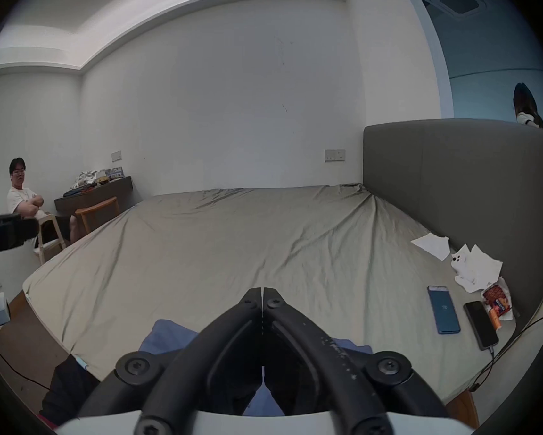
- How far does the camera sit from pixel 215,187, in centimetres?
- Depth: 152.0 centimetres.
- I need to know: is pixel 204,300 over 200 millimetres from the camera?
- yep
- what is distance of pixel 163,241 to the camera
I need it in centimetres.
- The camera is 72.6 centimetres from pixel 163,241.
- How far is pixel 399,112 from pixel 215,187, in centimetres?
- That's roughly 150.5 centimetres.
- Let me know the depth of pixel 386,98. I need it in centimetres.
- About 88.3 centimetres.
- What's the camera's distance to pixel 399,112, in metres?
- Roughly 0.797 metres from the viewpoint.
